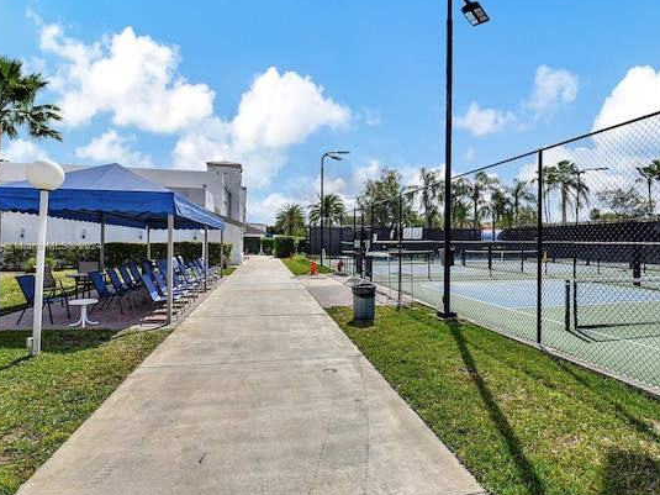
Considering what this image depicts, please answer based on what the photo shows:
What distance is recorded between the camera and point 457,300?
11449 mm

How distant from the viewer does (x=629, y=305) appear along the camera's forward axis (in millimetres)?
10348

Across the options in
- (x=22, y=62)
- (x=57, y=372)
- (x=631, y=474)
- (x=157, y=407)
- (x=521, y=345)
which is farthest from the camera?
(x=22, y=62)

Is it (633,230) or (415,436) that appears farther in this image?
(633,230)

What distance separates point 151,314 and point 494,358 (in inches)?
296

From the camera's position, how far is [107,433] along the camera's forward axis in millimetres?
3874

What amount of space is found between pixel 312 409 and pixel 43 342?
5.16 metres

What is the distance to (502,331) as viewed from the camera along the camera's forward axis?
740 cm

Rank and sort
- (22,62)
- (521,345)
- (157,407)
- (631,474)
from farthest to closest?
(22,62) → (521,345) → (157,407) → (631,474)

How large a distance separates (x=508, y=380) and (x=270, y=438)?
2943 millimetres

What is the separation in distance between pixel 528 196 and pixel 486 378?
10.6 meters

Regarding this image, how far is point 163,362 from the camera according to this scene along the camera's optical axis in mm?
5980

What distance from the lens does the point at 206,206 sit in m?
27.1

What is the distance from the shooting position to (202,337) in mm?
7387

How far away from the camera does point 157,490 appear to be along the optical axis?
3054mm

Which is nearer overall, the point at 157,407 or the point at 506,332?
the point at 157,407

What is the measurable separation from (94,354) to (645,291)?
15305 millimetres

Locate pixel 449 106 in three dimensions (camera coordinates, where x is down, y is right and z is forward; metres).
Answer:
(-2.88, 2.45, 8.47)

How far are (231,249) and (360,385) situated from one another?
74.3ft

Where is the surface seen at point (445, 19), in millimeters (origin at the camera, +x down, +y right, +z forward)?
(-4602, 2342, 8340)

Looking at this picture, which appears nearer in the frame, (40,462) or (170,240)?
(40,462)

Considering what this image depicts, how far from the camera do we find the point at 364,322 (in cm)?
843

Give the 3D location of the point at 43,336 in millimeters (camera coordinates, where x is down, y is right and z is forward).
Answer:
(1542, -4965, 7352)
